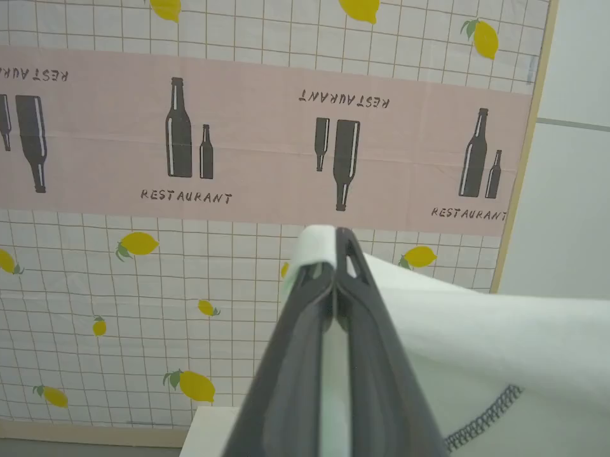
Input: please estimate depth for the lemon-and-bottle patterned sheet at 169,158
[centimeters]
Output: 60.7 centimeters
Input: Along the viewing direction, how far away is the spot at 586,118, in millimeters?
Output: 733 millimeters
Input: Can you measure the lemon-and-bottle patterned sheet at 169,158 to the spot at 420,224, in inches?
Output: 20.9 inches
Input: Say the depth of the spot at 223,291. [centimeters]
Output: 69.3 centimeters
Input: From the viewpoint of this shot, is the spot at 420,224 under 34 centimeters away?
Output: no
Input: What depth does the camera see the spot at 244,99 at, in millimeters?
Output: 582 millimeters
